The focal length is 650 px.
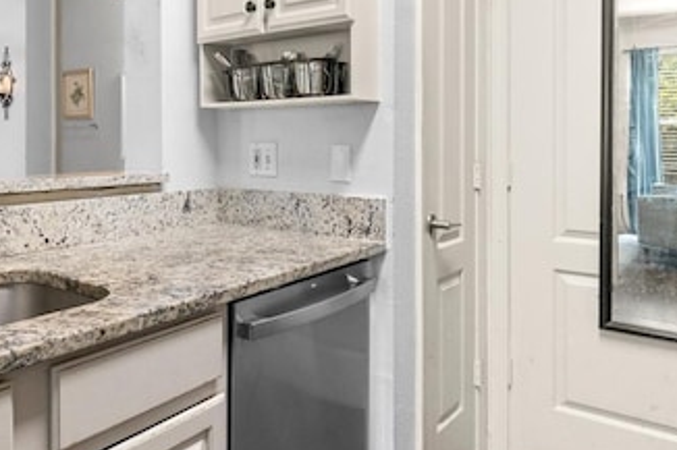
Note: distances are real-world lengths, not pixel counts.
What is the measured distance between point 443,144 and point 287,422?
101cm

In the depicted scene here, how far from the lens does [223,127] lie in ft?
7.25

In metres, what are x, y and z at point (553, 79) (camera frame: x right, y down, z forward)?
(0.73, -0.52, 2.38)

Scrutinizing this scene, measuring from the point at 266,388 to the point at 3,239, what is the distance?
0.76m

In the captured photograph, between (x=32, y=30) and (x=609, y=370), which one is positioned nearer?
(x=609, y=370)

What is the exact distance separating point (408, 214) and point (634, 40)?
99cm

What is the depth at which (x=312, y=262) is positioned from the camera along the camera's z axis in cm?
164

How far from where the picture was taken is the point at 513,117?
2465mm

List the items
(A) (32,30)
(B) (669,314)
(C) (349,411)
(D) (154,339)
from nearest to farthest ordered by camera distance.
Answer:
(D) (154,339) → (C) (349,411) → (B) (669,314) → (A) (32,30)

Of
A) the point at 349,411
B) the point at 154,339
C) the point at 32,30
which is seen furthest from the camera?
the point at 32,30

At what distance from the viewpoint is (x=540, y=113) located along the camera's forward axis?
2414 mm

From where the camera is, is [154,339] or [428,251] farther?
[428,251]

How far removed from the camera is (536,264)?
2488mm

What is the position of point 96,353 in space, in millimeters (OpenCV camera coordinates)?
(-413, 219, 1075)

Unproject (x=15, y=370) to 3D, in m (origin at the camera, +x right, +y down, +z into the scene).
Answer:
(-0.48, 0.22, 0.92)

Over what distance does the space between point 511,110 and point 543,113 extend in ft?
0.35

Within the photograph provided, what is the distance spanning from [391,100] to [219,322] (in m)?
0.86

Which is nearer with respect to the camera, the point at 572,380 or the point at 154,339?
the point at 154,339

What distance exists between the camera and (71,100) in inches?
134

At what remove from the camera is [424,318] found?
208 cm

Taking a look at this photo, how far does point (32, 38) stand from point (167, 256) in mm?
2150

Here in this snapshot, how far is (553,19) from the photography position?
235 centimetres

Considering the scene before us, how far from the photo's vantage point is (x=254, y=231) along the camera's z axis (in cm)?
207
